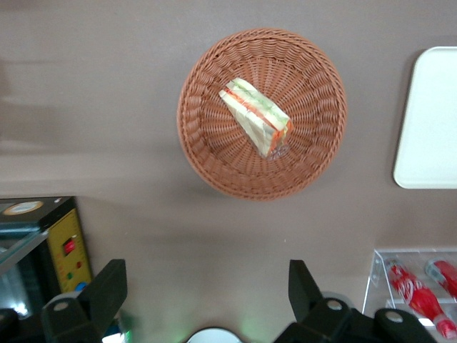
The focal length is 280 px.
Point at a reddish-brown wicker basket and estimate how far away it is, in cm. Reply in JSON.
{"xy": [284, 66], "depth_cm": 49.1}
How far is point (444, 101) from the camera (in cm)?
51.6
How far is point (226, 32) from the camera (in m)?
0.483
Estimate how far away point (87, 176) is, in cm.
56.0
